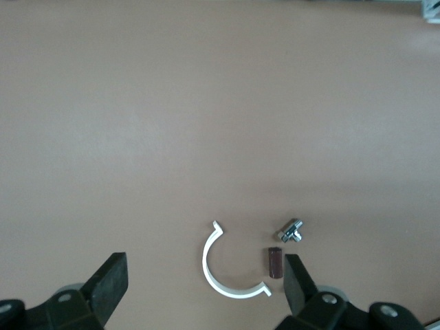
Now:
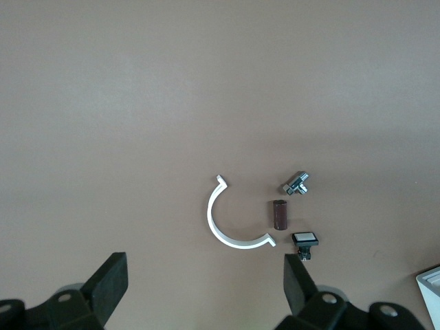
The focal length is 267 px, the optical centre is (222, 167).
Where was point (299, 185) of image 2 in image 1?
[293, 233]
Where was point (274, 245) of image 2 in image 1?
[270, 294]
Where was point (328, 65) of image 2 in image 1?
[318, 120]
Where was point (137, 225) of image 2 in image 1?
[130, 271]
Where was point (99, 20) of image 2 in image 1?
[109, 74]
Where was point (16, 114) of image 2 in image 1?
[20, 157]
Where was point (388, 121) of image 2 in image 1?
[375, 172]
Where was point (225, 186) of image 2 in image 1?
[221, 232]
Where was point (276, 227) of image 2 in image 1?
[271, 276]
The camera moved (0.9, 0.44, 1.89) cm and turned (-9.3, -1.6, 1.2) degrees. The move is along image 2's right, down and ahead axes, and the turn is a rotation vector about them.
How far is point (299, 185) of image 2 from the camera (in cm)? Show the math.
Same point in image 1: (293, 233)
Lens distortion: small
Corrected for the turn = (293, 233) rotated by (9.3, 1.6, -1.2) degrees = (300, 187)
Disparity in y = 187 − 185 = 2 px, too small to triangulate
Depth ≈ 56.6 cm
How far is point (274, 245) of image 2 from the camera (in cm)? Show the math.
Same point in image 1: (270, 294)
Lens distortion: small
Corrected for the turn = (270, 294) rotated by (9.3, 1.6, -1.2) degrees = (277, 244)
Disparity in x = 277 − 274 = 3 px, too small to triangulate
Depth ≈ 58.6 cm
